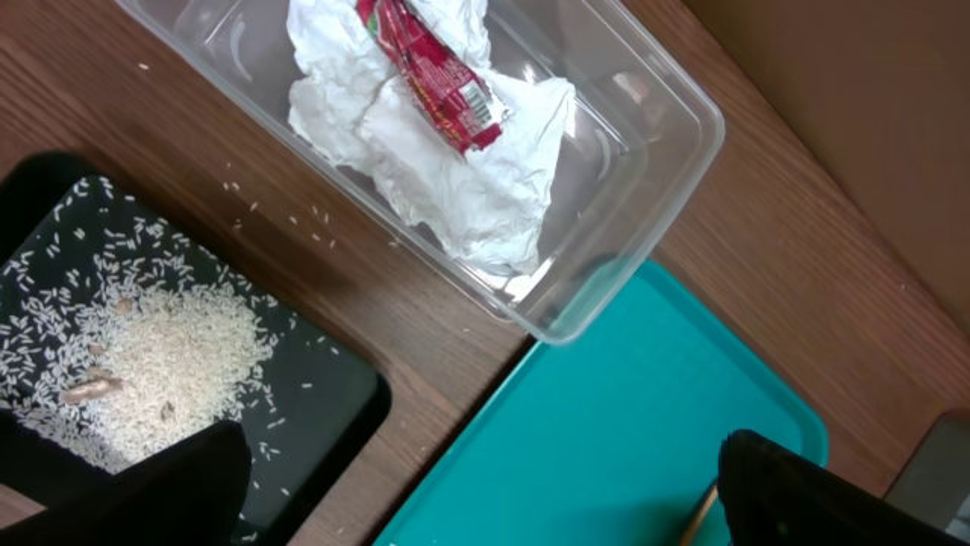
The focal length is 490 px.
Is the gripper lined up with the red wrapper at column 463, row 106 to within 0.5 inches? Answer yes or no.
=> no
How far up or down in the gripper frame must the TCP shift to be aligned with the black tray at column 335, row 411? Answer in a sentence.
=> Move 7.3 inches down.
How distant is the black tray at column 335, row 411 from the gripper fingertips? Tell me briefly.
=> Around 12.2 inches, I'd say.
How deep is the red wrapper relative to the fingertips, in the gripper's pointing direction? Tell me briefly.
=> Approximately 11.4 inches.
